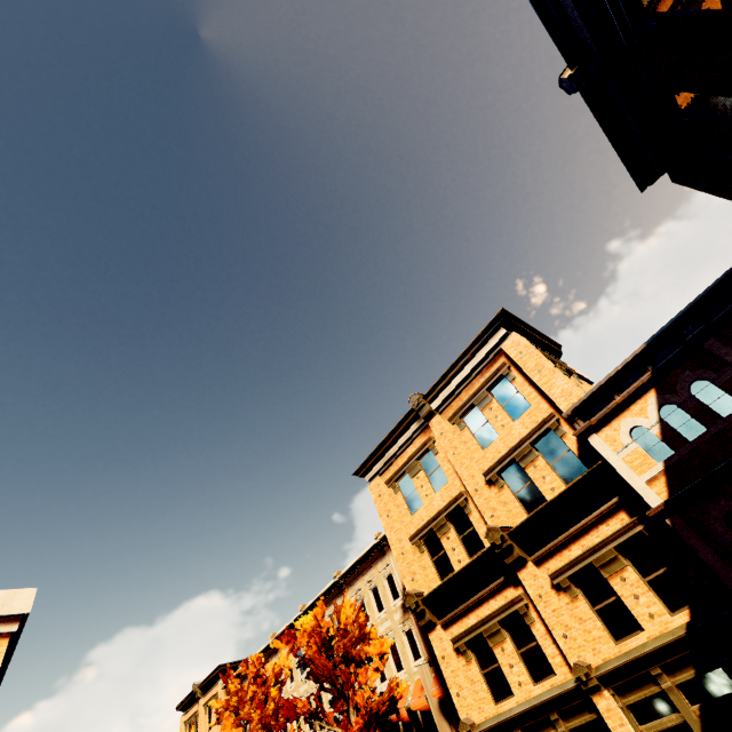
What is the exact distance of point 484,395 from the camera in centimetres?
1596

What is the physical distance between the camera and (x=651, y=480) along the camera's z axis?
10.3 meters

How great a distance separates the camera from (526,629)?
41.0ft

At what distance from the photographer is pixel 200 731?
34.6 m

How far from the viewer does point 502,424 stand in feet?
49.3

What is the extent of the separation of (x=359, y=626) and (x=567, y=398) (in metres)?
12.9

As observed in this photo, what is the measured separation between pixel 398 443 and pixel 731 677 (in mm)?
12876

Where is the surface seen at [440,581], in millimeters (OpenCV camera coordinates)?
(3144, 9048, 15359)

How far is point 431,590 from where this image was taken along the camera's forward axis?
14.8 metres

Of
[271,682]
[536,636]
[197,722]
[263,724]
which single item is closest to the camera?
[536,636]

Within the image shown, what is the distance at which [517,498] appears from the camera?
13.9 metres

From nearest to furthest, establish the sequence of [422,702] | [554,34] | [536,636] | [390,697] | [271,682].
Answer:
[554,34]
[536,636]
[390,697]
[422,702]
[271,682]

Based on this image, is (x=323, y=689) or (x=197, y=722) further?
(x=197, y=722)

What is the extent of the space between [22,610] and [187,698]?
40.3 metres

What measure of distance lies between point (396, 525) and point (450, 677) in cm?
583

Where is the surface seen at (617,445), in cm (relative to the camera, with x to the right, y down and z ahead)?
(768, 243, 1120)

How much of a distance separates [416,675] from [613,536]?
48.5 feet

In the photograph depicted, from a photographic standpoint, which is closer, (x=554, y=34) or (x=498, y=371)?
(x=554, y=34)

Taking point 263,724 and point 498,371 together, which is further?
point 263,724

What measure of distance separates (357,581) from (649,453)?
66.8ft

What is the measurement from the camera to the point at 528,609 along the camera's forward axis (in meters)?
12.5

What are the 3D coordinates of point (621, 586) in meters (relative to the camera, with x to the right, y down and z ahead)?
(7.52, 6.48, 10.77)

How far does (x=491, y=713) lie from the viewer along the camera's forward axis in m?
12.6
